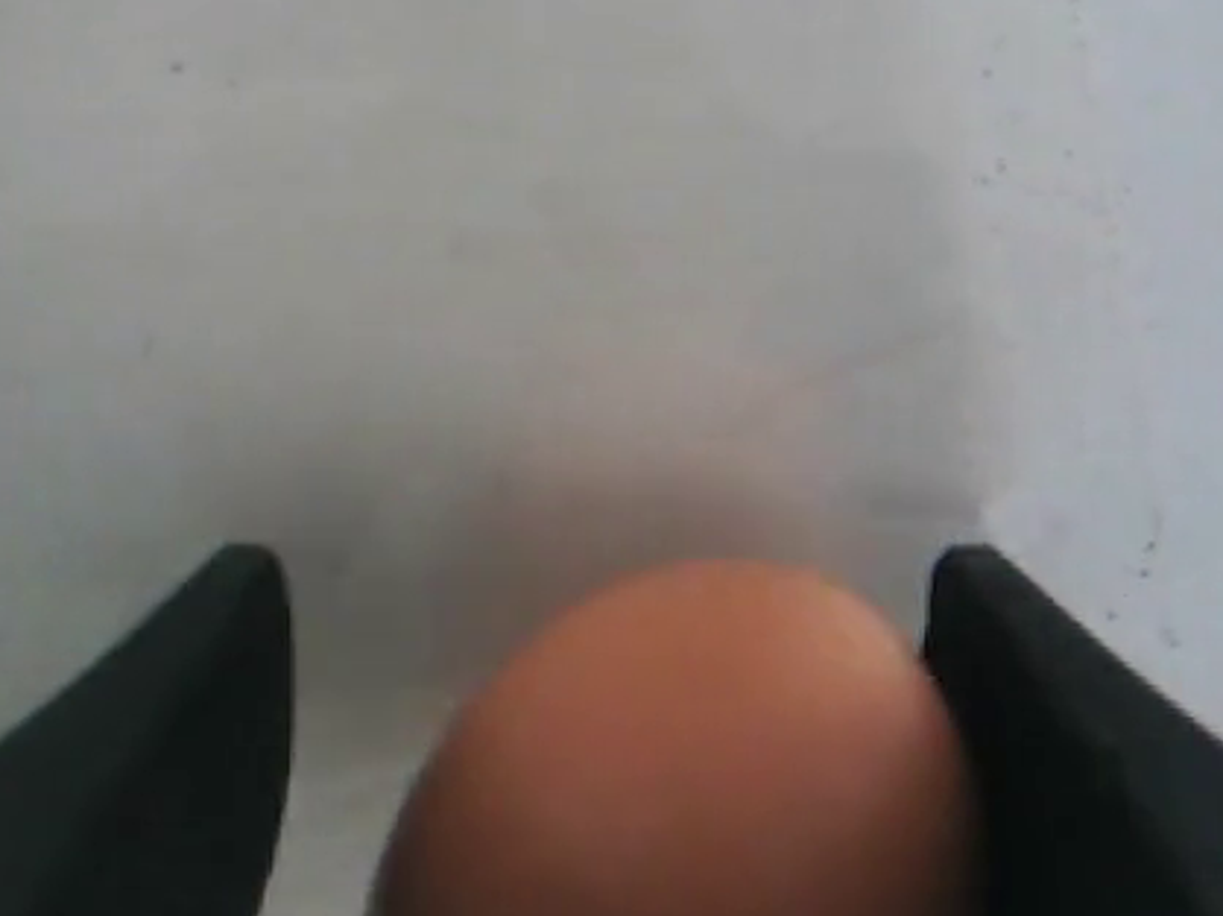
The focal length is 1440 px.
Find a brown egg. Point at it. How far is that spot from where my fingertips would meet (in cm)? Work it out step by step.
Where the fingertips would meet: at (621, 646), depth ≈ 12.0 cm
Brown egg: at (700, 809), depth ≈ 9.3 cm
Forward = object depth - fingertip depth = 9.3 - 12.0 = -2.7 cm
Right of the fingertips ≈ 0.5 cm
Down from the fingertips ≈ 0.3 cm
Distance = sqrt(forward^2 + right^2 + down^2) = sqrt((-2.7)^2 + 0.5^2 + 0.3^2) = 2.8 cm
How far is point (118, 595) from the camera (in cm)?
12.8
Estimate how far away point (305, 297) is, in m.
0.120
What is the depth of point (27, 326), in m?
0.120
